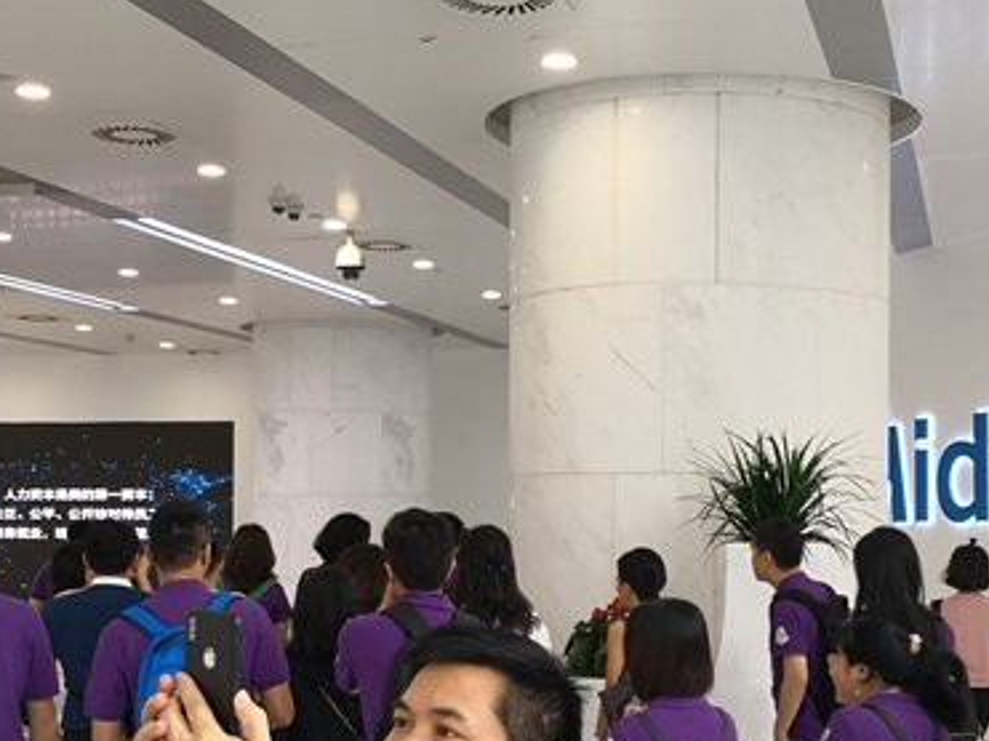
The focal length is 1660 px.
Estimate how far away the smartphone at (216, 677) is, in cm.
148.2
